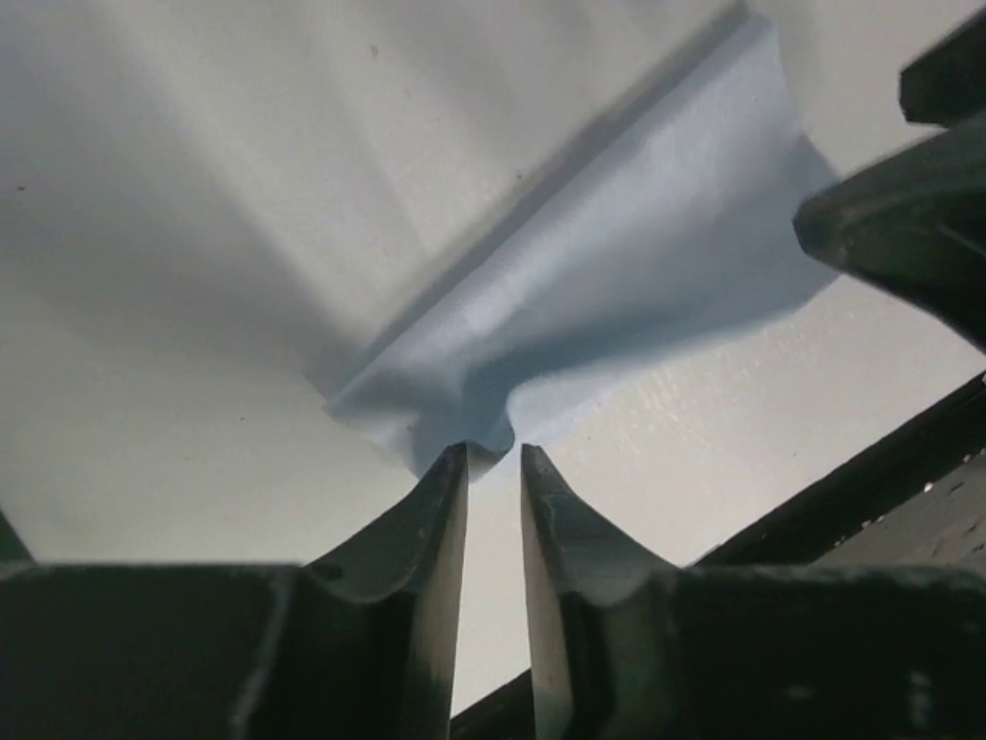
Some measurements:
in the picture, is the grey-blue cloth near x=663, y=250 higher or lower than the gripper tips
higher

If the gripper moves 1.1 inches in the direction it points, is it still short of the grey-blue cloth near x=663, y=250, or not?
yes

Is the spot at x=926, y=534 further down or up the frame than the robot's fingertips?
down

